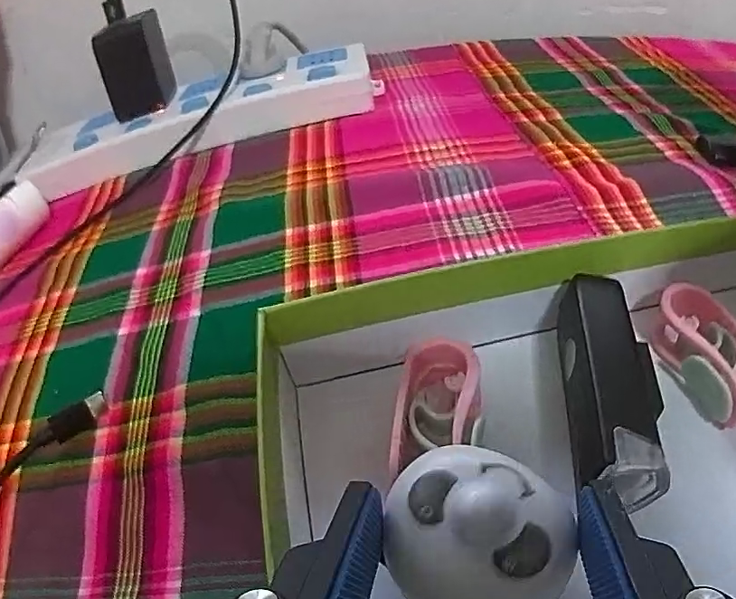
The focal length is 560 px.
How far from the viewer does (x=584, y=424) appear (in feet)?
0.41

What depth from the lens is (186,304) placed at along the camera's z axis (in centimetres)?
22.1

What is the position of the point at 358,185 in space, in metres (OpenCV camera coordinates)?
(-0.006, -0.054, 0.263)

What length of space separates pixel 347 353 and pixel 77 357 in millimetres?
125

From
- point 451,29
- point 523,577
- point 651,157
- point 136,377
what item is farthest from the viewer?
point 451,29

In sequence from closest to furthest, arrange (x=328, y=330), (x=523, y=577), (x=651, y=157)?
(x=523, y=577) < (x=328, y=330) < (x=651, y=157)

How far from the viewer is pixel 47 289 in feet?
0.84

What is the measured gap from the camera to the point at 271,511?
0.11 m

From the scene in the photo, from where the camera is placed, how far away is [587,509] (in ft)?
0.33

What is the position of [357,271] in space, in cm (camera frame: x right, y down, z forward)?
(-0.4, -1.1, 21.5)

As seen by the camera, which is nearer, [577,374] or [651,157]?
[577,374]

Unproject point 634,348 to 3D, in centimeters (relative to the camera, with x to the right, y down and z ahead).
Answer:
(7.0, 1.2, 13.5)

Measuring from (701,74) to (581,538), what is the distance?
384mm

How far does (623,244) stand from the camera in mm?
156

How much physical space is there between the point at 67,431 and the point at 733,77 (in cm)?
47.1

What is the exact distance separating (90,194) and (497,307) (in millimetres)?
282

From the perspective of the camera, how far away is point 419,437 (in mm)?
139

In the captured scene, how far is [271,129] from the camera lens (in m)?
0.33

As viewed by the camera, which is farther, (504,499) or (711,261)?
(711,261)

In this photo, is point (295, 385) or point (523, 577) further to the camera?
point (295, 385)

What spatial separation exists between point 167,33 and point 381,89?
240mm

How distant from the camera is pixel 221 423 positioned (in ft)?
0.57

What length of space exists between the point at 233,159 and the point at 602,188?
202 millimetres
